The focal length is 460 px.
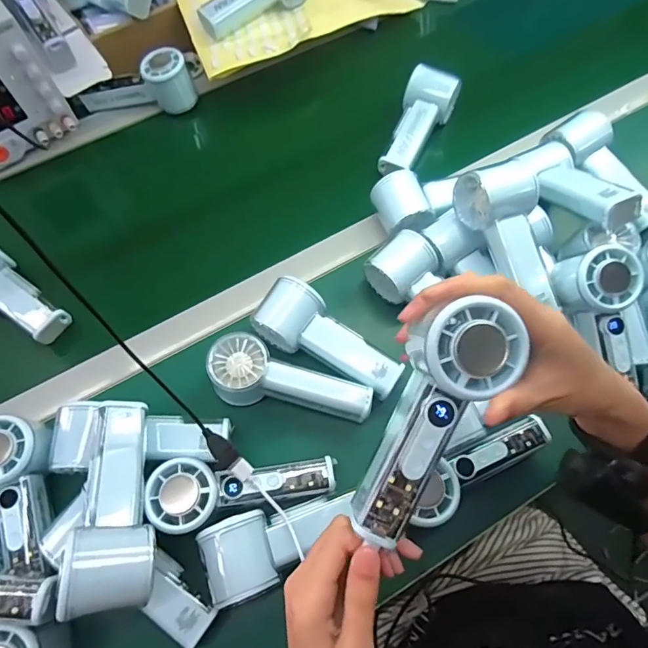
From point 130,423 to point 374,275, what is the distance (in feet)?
0.88

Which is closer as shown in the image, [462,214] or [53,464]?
[53,464]

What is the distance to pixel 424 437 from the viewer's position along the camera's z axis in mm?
261

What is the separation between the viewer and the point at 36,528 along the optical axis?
384mm

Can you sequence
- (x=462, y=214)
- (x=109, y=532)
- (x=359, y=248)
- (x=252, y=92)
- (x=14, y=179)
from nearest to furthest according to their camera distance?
1. (x=109, y=532)
2. (x=462, y=214)
3. (x=359, y=248)
4. (x=14, y=179)
5. (x=252, y=92)

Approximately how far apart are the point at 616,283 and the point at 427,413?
0.819 ft

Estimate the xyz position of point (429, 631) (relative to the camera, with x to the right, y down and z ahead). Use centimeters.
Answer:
(10.8, 31.4, 47.0)

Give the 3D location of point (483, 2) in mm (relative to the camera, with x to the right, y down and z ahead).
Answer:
(304, -610, 877)

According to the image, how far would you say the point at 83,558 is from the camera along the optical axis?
1.012 ft

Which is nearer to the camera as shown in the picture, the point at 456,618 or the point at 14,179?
the point at 456,618

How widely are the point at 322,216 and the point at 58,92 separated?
1.600 ft

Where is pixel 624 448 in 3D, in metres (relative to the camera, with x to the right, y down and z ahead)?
(0.206, 0.086, 0.317)

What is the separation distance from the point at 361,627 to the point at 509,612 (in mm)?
305

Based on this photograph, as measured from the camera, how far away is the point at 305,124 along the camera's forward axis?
0.85 metres

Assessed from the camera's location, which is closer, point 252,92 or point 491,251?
point 491,251

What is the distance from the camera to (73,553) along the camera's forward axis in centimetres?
30.8

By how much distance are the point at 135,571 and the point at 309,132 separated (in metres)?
0.76

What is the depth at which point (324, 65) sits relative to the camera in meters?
0.79

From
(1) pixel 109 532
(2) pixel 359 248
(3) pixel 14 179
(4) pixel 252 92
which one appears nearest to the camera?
(1) pixel 109 532

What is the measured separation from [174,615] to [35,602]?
0.10 meters

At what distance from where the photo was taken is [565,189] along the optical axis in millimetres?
466

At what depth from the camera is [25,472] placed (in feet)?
1.30

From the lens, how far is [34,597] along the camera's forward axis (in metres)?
0.33
